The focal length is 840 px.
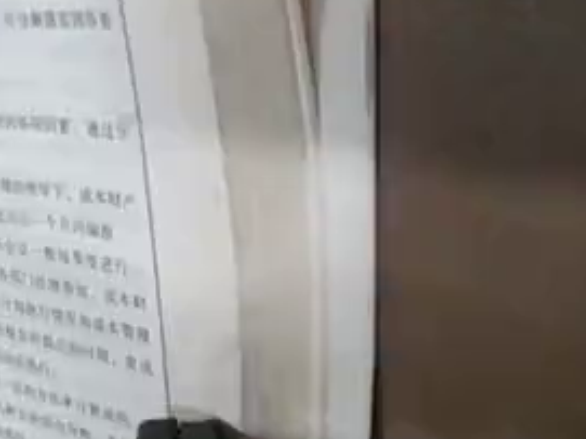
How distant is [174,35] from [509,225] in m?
0.060

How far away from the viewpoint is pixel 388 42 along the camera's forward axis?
12.1 centimetres

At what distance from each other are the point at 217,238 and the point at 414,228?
0.035 meters

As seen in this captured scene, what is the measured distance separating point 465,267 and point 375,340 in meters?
0.022

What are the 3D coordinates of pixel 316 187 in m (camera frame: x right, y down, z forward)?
(0.004, -0.005, 0.132)

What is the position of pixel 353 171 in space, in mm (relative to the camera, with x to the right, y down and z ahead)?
(9, -7, 127)

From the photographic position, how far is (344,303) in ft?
0.439

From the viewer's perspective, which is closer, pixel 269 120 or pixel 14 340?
pixel 269 120

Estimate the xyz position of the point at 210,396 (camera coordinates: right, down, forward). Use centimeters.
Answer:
(-1.5, 3.2, 15.3)

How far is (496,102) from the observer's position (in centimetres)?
11.1

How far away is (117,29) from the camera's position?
0.457 feet

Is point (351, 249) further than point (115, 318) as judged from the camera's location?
No

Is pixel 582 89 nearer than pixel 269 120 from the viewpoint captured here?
Yes

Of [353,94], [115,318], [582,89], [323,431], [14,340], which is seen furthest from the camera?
[14,340]

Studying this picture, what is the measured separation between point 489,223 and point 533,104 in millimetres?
18

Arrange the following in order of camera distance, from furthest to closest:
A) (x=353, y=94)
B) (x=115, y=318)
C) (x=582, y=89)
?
1. (x=115, y=318)
2. (x=353, y=94)
3. (x=582, y=89)

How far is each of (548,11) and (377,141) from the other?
33mm

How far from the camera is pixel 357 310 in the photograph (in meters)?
0.133

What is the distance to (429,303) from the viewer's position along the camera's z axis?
0.414 feet

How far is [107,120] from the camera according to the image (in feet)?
0.487

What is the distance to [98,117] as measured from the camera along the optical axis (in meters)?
0.150

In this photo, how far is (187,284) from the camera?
14.9 centimetres

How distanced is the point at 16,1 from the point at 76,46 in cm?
1.8
